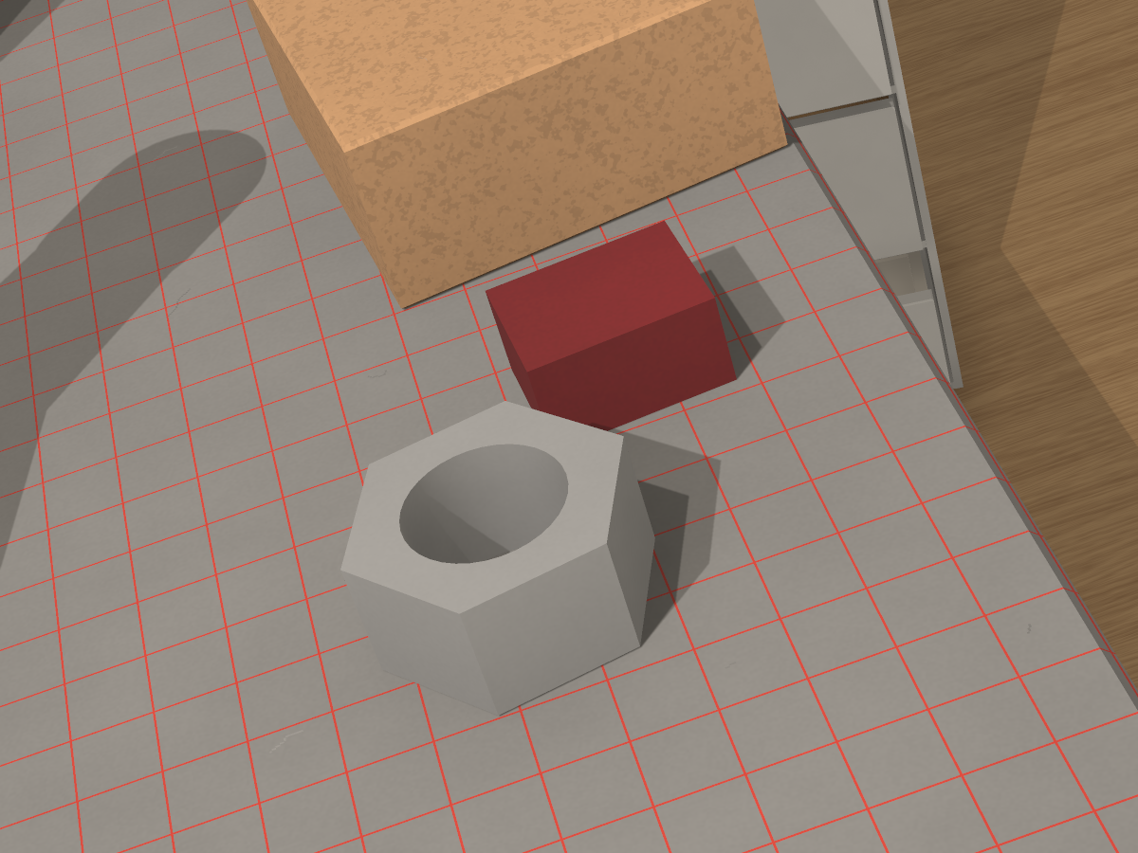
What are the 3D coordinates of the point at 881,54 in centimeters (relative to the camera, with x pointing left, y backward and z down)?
(-18.7, -153.4, -22.3)

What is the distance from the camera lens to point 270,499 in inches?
16.01

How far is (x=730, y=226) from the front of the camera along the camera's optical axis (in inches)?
17.03

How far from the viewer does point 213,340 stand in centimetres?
44.5

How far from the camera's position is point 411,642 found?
35.8cm

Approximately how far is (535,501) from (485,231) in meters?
0.074

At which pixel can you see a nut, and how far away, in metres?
[519, 596], 0.346 metres

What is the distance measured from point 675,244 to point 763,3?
3.719 feet

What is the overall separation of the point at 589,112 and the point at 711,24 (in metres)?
0.025

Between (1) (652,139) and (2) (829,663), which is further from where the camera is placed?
(1) (652,139)

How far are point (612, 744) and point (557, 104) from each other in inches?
4.90

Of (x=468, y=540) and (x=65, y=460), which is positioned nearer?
(x=468, y=540)

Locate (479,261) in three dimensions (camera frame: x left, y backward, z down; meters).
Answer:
(0.015, -0.437, -0.028)

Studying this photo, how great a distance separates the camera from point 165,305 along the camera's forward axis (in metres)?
0.457

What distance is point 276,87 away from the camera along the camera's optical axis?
507 mm

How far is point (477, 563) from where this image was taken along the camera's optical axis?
0.351m

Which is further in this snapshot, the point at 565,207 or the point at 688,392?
the point at 565,207

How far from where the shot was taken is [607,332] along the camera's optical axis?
39.0 centimetres
